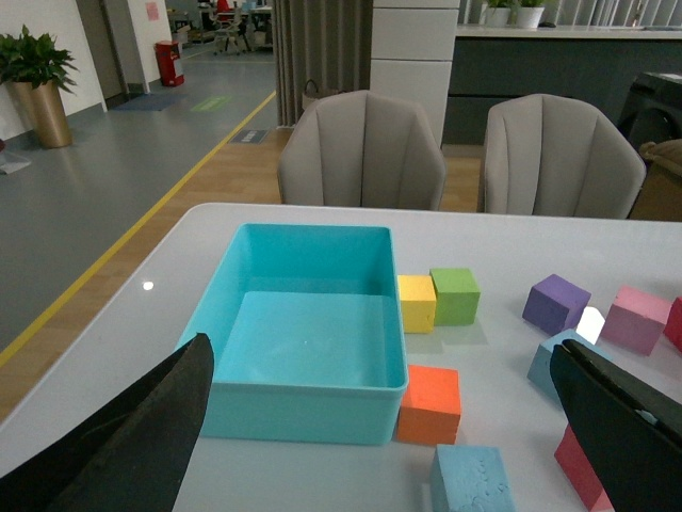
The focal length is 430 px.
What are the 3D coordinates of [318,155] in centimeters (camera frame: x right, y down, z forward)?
(-5.8, -27.7, 110.8)

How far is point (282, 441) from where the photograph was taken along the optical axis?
1.507ft

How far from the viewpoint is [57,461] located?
0.06 m

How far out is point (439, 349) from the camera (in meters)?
0.58

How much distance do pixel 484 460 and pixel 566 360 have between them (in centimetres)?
33.1

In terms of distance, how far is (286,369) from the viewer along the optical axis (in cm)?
54.3

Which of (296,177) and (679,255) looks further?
(296,177)

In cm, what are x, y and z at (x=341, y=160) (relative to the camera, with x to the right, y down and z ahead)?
(0.3, -26.3, 110.8)

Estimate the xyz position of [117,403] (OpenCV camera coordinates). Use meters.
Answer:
(-0.039, 0.025, 0.074)

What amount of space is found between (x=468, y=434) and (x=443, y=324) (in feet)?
0.59

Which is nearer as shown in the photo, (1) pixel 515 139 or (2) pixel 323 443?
(2) pixel 323 443

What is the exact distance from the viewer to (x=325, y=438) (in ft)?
1.47

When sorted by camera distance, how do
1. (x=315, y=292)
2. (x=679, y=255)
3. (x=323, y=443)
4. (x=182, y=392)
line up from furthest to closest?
(x=679, y=255), (x=315, y=292), (x=323, y=443), (x=182, y=392)

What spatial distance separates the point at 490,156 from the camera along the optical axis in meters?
1.04

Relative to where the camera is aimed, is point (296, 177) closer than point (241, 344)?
No

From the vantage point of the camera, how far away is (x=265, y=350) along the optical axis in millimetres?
573

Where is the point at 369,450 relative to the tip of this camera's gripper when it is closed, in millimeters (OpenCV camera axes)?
(22, 180, 350)

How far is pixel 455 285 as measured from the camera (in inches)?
23.42

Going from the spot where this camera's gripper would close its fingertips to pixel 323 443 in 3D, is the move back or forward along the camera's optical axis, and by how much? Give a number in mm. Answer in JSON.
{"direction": "forward", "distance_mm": 356}

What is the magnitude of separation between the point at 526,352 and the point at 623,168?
73.3 cm

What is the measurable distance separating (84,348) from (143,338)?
77 millimetres

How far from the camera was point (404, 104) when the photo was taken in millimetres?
1047

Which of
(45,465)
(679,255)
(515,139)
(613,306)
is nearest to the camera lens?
(45,465)

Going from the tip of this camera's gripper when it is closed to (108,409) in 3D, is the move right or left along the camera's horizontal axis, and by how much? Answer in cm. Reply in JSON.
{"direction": "left", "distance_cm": 4.9}

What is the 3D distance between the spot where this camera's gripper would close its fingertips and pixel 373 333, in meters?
0.51

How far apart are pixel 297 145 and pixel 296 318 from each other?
1.941 feet

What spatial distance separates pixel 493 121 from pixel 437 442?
2.772ft
